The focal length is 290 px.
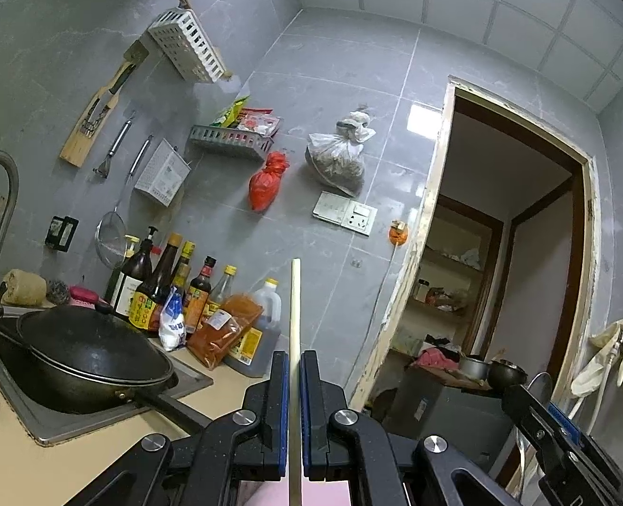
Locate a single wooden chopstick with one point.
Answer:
(295, 307)

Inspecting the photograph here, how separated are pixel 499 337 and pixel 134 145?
2.04m

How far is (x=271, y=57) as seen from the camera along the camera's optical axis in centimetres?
102.3

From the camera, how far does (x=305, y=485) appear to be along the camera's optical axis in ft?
0.91

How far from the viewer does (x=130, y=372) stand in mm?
335

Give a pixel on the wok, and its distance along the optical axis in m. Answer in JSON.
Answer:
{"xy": [94, 350], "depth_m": 0.319}

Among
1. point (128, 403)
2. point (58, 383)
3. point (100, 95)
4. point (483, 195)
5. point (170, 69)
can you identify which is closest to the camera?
point (58, 383)

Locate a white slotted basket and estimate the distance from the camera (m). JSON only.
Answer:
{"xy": [189, 46], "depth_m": 0.542}

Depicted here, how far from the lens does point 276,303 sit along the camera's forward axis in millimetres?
724

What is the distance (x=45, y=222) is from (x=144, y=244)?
0.929 feet

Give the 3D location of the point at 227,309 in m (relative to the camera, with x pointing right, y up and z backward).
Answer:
(-0.210, -0.139, -0.701)

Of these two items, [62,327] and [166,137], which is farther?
[166,137]

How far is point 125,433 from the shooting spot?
239 millimetres

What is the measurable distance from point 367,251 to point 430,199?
26.1 centimetres

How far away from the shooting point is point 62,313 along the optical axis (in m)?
0.35

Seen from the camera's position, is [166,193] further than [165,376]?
Yes

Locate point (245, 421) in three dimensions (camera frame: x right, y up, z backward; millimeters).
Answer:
(-18, -47, -70)

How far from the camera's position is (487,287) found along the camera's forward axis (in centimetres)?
183.9

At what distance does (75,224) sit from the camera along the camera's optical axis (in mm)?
493

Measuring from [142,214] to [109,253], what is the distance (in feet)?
0.55
